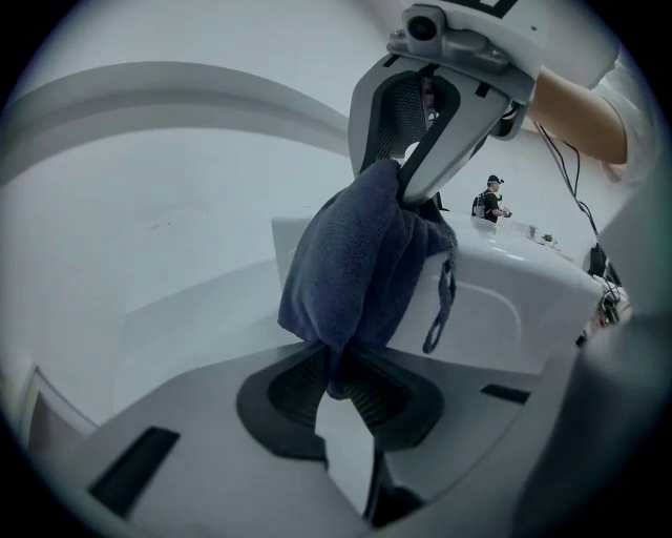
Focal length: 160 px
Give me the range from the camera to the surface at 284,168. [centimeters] 65.1
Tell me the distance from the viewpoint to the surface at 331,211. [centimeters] 9.7
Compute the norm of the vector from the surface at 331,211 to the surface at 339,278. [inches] 1.7
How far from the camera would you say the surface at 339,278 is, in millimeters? 90
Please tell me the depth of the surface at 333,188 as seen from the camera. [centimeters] 94.5
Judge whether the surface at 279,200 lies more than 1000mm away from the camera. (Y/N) N
